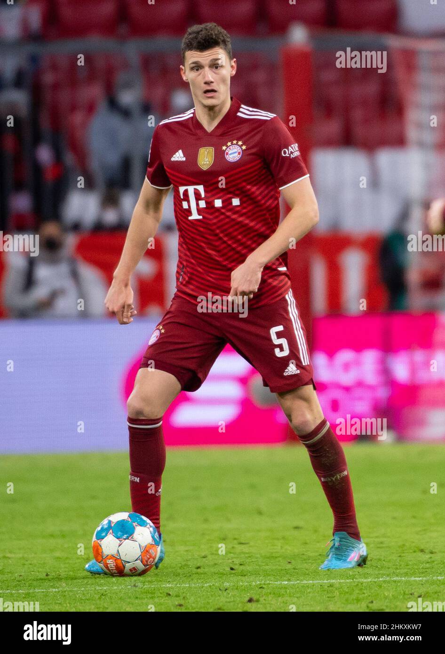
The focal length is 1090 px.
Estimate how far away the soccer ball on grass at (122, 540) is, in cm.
464.8
